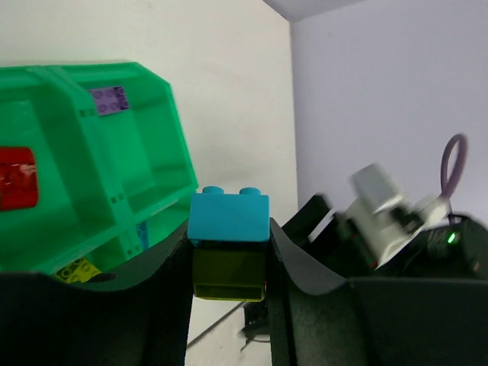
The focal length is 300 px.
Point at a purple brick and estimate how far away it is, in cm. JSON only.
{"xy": [107, 100], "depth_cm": 36.4}
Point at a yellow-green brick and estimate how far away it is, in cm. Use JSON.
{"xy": [227, 278], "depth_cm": 11.6}
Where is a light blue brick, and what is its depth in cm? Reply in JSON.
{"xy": [229, 217], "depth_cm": 11.6}
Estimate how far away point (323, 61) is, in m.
0.851
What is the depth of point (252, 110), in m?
0.691
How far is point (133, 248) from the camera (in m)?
0.331
